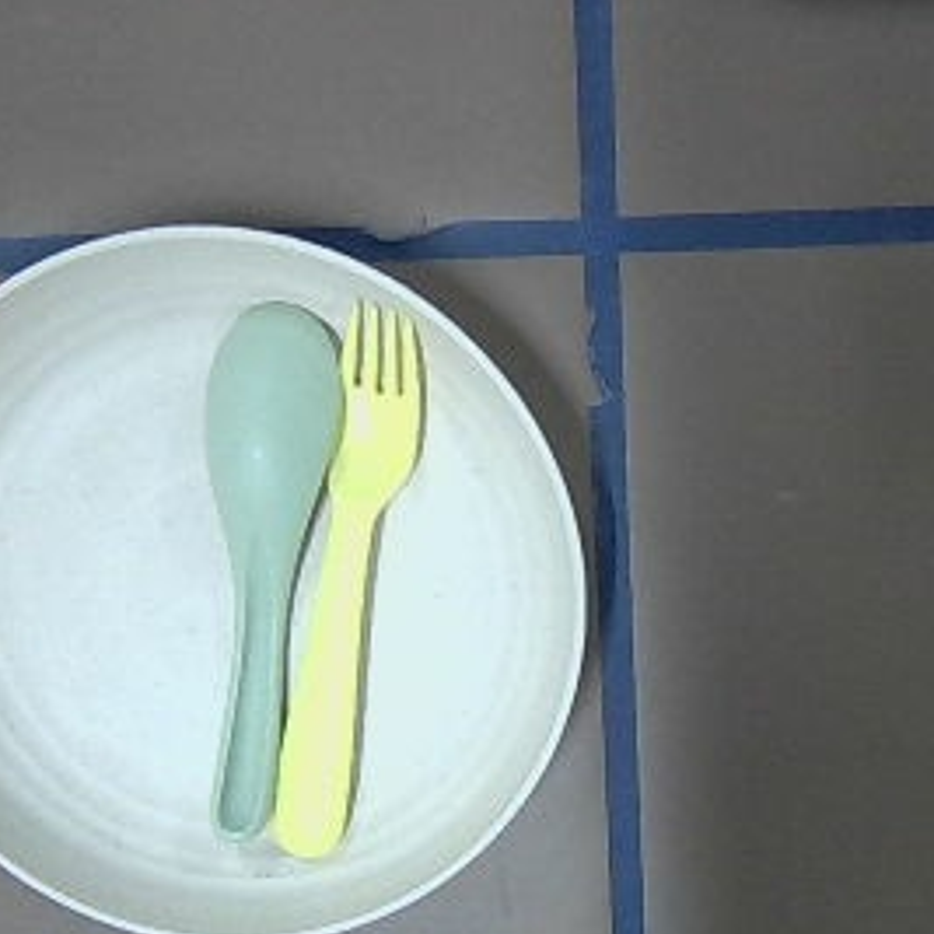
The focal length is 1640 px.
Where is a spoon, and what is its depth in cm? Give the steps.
Position in the image: (264, 550)
Opposite edges: (274, 302), (274, 799)
Span in pixels = 799 - 302 = 497 px
Actual span: about 14.1 cm
Distance = focal length * actual span / span in pixels = 1640 * 14.1 / 497 = 46.5 cm
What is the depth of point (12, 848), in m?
0.471
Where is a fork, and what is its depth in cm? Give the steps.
Position in the image: (348, 603)
Opposite edges: (312, 860), (394, 313)
Span in pixels = sqrt((394 - 312)^2 + (860 - 313)^2) = 553 px
Actual span: about 15.6 cm
Distance = focal length * actual span / span in pixels = 1640 * 15.6 / 553 = 46.3 cm
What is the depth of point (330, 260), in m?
0.426
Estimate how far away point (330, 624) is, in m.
0.457
